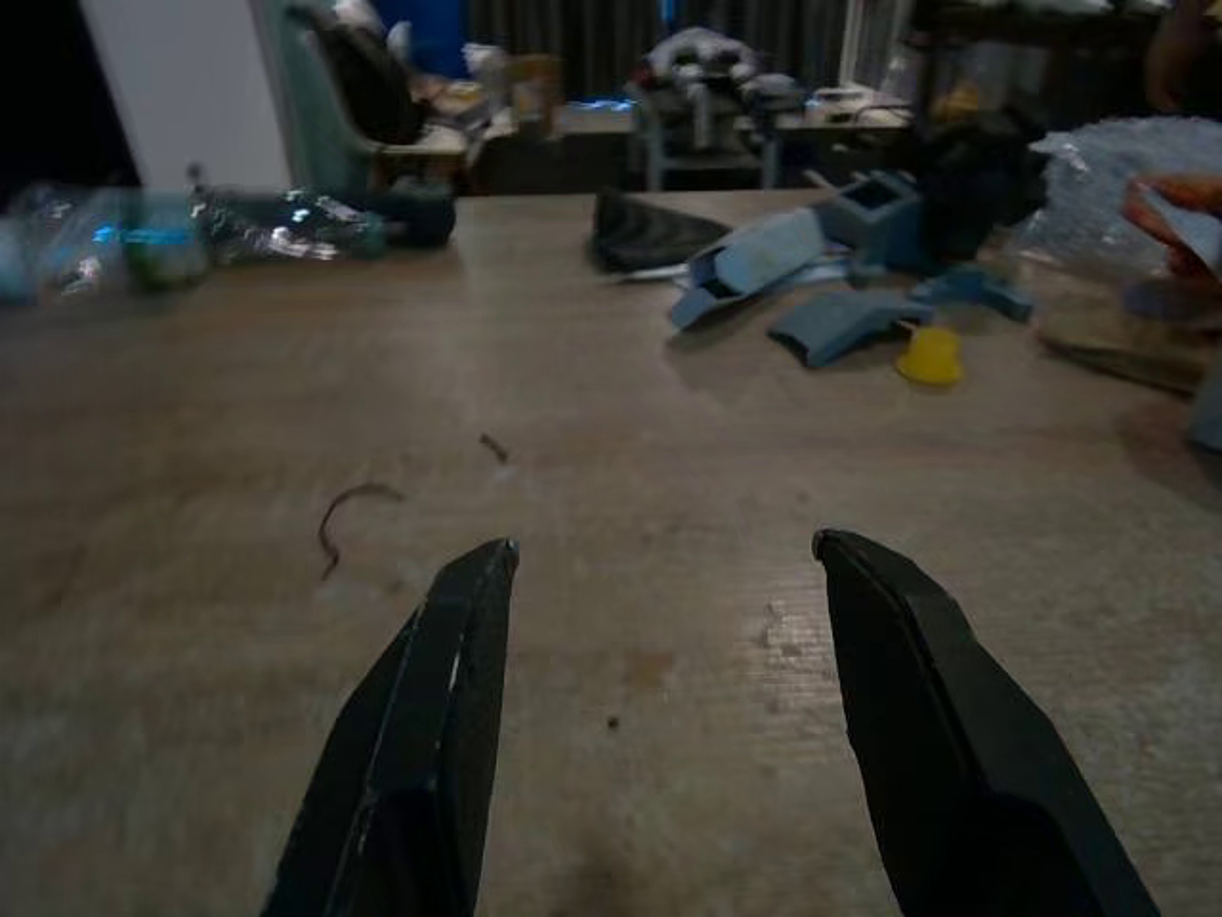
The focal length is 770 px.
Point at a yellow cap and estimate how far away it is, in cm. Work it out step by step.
Pixel: (930, 358)
Edges: (902, 356), (957, 356)
Apparent size = 957 - 902 = 55 px
Actual size ~ 2.4 cm
Depth = focal length * actual size / apparent size = 770 * 2.4 / 55 = 33.6 cm
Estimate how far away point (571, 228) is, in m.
0.56
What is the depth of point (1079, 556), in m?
0.24
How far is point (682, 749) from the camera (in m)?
0.18
